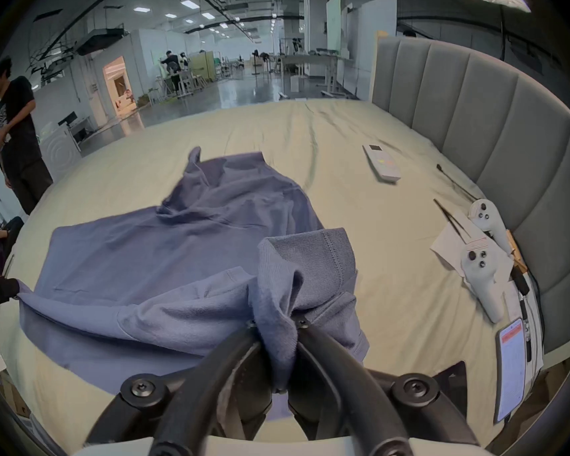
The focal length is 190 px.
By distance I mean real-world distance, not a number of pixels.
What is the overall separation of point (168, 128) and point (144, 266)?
2.086ft

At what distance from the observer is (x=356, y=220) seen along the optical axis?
25.7 cm

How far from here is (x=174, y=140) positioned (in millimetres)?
487

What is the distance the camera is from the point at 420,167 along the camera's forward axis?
13.82 inches

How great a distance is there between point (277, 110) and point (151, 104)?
624.6 centimetres

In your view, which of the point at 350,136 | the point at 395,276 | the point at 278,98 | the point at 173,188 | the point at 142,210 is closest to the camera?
the point at 395,276

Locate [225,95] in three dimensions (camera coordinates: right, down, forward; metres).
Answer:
(-1.207, -2.726, 3.144)

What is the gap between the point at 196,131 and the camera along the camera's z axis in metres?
0.52

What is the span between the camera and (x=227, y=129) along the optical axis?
0.50 m

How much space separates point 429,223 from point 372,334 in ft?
0.68

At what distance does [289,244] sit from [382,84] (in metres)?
0.87

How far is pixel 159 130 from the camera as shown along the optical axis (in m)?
0.59

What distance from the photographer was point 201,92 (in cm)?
374.7

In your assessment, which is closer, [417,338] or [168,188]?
[417,338]

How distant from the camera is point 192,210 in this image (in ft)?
0.85

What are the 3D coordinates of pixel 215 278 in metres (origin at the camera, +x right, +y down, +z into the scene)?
(-0.079, 0.057, 0.200)

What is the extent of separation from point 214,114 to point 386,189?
0.68 m

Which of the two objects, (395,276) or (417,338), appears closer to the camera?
(417,338)

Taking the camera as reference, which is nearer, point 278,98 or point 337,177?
point 337,177

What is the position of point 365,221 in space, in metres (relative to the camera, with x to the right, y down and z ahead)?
(0.116, -0.010, 0.257)

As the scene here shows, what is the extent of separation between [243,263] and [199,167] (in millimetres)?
184

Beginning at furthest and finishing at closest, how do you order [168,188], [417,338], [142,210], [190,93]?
[190,93] → [168,188] → [142,210] → [417,338]

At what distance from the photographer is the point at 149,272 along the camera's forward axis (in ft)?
0.69
